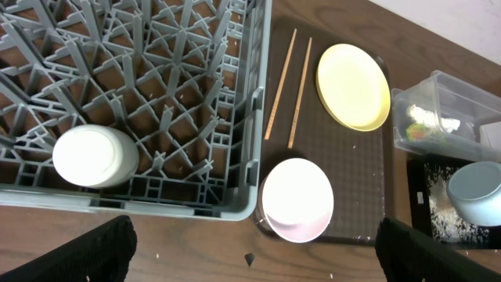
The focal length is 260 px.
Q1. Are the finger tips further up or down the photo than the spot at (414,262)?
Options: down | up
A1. up

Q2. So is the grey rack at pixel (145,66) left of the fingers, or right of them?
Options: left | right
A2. left

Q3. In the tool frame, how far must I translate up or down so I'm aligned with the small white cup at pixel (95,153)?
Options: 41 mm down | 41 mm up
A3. 41 mm down

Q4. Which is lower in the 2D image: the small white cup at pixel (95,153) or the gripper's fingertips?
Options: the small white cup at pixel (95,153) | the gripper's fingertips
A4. the gripper's fingertips

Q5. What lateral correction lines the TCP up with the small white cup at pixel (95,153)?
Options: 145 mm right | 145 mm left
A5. 145 mm left

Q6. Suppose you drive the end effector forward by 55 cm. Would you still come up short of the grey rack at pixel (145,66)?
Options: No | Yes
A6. No

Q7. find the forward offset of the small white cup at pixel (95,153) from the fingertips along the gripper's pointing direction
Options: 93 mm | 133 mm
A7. 133 mm

